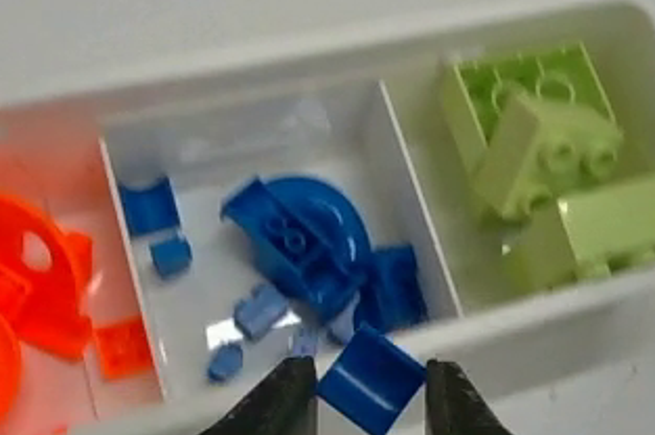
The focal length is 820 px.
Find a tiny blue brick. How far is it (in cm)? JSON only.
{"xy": [371, 381], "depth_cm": 15.1}
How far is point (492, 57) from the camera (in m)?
0.26
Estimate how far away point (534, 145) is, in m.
0.23
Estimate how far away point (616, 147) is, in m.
0.24
